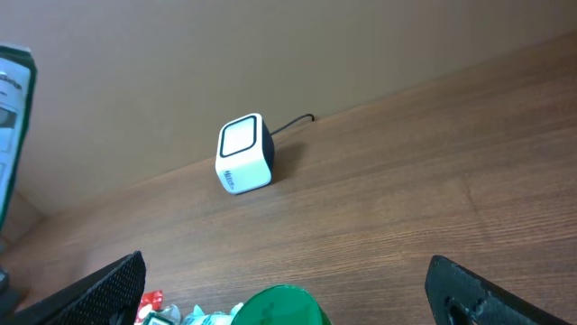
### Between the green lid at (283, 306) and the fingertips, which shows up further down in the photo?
The green lid at (283, 306).

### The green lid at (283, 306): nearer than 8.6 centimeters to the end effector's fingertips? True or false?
False.

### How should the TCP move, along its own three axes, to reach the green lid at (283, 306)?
Left 0.2 centimeters, down 9.2 centimeters, forward 6.0 centimeters.

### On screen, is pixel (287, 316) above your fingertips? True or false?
False.

